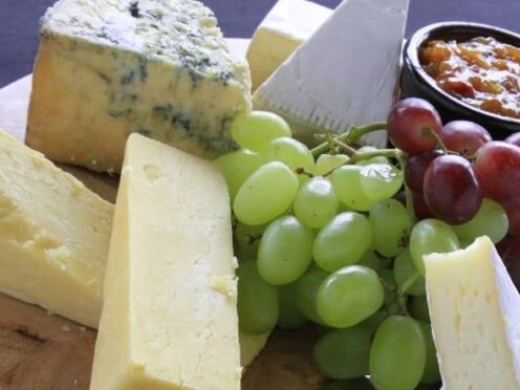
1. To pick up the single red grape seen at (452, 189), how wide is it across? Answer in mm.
22mm.
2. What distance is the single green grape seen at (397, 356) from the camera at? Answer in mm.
424mm.
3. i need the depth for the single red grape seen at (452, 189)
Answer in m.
0.424m.
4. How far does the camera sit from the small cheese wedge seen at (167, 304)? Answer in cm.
40.6cm.
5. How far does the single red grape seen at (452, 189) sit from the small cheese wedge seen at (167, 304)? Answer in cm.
9.4cm.
